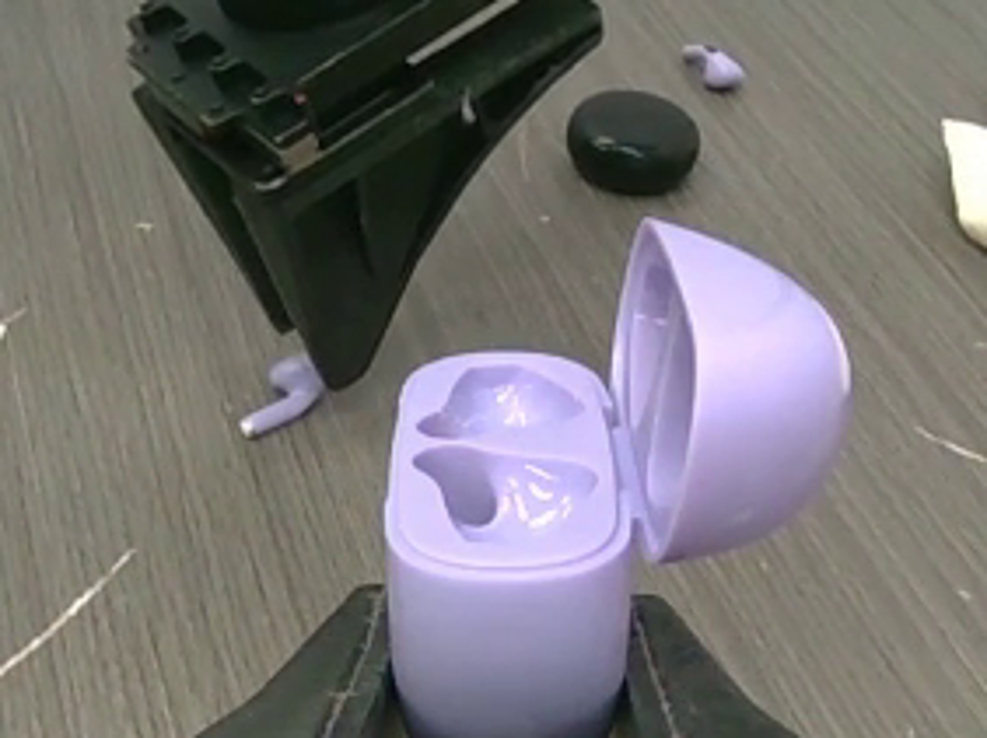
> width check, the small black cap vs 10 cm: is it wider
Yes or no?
no
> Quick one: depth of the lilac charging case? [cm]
12.0 cm
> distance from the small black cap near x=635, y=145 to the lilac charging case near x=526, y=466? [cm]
38.7 cm
